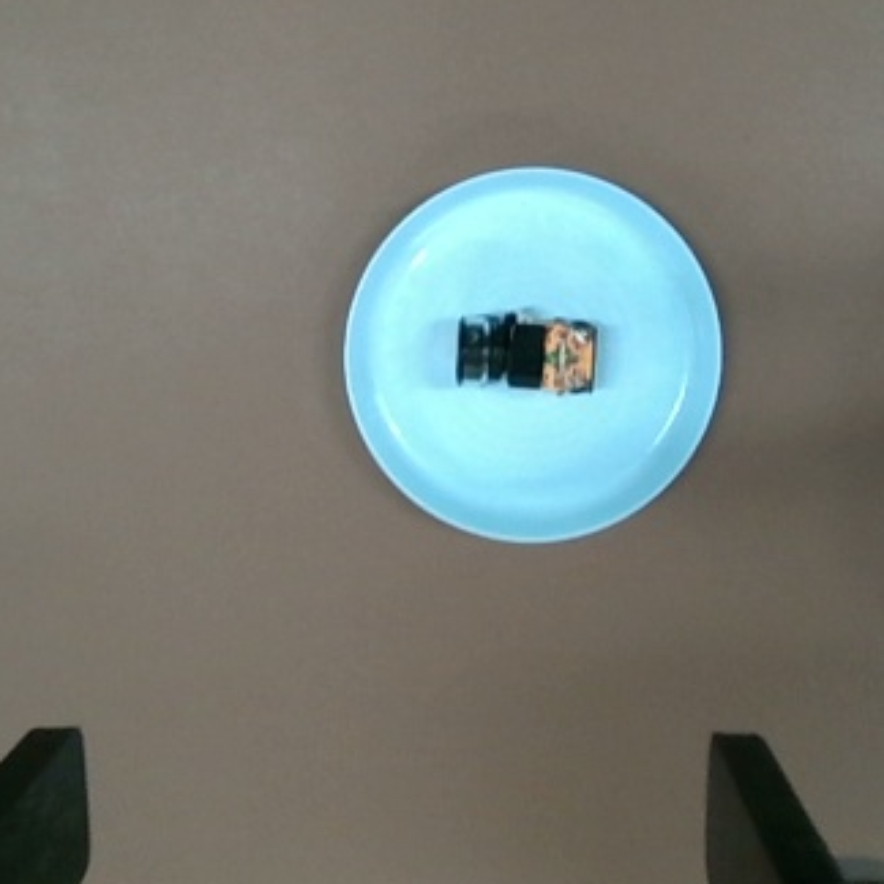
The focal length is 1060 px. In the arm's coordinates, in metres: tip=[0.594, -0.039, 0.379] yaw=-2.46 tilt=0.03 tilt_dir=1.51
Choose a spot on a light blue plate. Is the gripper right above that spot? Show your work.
Light blue plate: at (506, 462)
Where the gripper would land: (461, 431)
Offset right in the image ≈ 0.023 m
Offset up in the image ≈ -0.016 m
Image right, in the arm's axes = (cos(yaw), sin(yaw)) = (cos(-2.46), sin(-2.46)) = (-0.777, -0.630)
Image up, in the arm's axes = (-sin(yaw), cos(yaw)) = (0.630, -0.777)
Move = offset right × image right + offset up × image up = 0.023 × (-0.777, -0.630) + (-0.016) × (0.630, -0.777) = (-0.028, -0.002) m
Target = tip + move = (0.594, -0.039) + (-0.028, -0.002) = (0.566, -0.041) m
Length of the move = √((-0.028)² + (-0.002)²) = 0.028 m
Lined up (within 0.02 m)? 0.028 ≥ 0.02, so no
